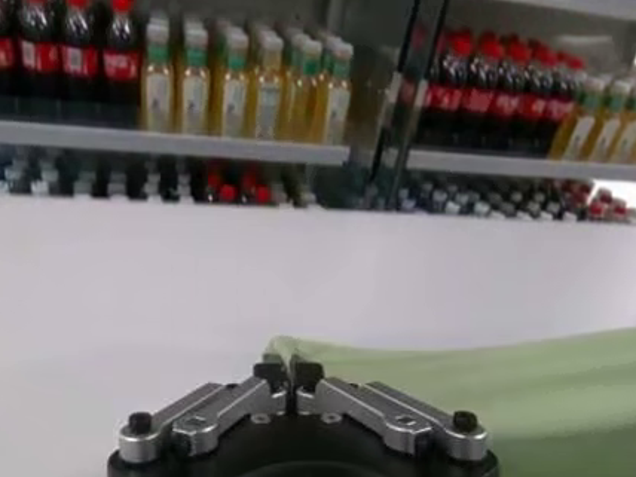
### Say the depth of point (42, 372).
Around 0.28 m.

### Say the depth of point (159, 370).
Around 0.30 m.

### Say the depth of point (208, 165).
Around 1.14 m.

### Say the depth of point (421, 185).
Around 1.33 m.

